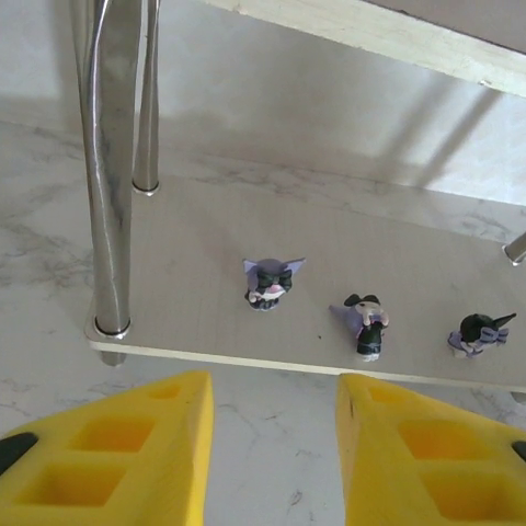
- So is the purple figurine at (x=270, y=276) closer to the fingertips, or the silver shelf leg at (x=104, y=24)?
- The silver shelf leg
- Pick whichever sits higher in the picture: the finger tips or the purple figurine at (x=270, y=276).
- The purple figurine at (x=270, y=276)
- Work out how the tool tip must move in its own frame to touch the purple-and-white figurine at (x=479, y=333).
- 18.6 centimeters to the right; 18.0 centimeters down; 24.5 centimeters forward
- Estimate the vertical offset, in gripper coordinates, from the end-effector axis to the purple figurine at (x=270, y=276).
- 11.1 centimeters down
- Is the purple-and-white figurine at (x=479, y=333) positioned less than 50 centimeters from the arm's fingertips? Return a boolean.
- True
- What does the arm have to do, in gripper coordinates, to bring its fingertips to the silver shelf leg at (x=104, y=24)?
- 6.2 centimeters to the left; 7.1 centimeters up; 10.1 centimeters forward
